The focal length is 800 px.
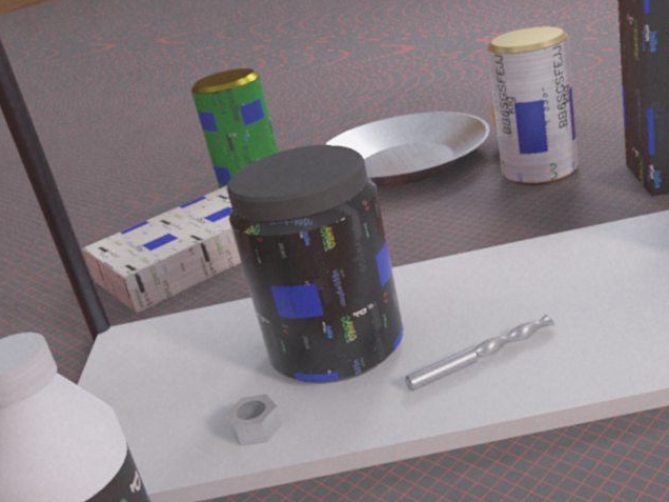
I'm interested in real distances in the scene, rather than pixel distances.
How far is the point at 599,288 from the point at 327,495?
0.723 ft

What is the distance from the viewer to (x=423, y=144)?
0.831 meters

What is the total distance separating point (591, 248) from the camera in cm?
55.0

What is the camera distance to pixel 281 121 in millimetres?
1033

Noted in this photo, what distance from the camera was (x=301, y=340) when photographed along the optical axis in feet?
1.493

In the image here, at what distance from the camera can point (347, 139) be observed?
84.9 centimetres

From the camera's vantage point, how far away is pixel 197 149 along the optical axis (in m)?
0.995

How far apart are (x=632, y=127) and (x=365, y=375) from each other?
33.3 cm

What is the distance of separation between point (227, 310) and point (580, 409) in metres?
0.267

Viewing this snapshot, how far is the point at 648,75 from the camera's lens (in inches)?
23.00

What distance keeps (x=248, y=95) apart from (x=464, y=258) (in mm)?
281

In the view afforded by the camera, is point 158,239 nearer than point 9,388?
No

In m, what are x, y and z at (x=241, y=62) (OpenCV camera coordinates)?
(-0.165, -0.333, 1.422)

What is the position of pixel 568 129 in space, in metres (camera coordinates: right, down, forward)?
(0.197, -0.102, 0.672)

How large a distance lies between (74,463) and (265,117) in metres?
0.505

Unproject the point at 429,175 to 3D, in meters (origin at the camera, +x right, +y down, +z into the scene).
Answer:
(0.089, -0.071, 0.747)

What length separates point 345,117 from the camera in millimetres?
991

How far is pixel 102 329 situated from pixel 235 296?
0.331 feet

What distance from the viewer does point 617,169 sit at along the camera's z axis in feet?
2.248
